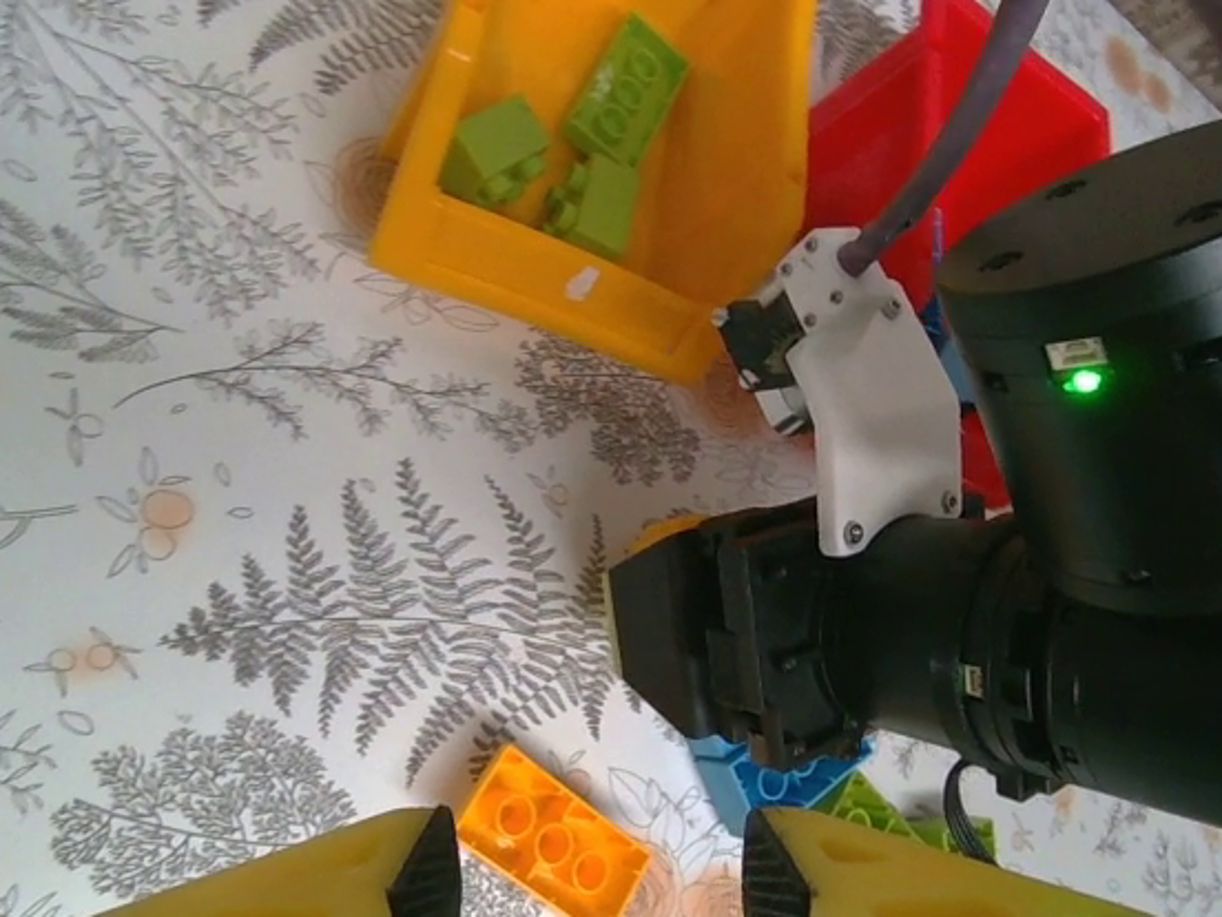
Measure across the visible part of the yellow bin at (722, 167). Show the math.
Actual size ~ 12.7 cm
Edge pixels: (397, 170), (803, 194)
Apparent size = sqrt((803 - 397)**2 + (194 - 170)**2) = 407 px
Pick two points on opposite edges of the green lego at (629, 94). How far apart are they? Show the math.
Actual size ~ 3.2 cm
Edge pixels: (594, 74), (665, 115)
Apparent size = sqrt((665 - 594)**2 + (115 - 74)**2) = 82 px
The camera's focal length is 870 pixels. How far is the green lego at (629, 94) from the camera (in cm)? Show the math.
Distance from the camera = focal length * actual size / apparent size = 870 * 3.2 / 82 = 34.0 cm
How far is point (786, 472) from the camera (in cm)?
36.0
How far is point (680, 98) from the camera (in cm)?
34.5
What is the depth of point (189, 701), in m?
0.24
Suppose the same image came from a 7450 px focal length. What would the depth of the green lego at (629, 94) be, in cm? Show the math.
Distance from the camera = focal length * actual size / apparent size = 7450 * 3.2 / 82 = 290.7 cm
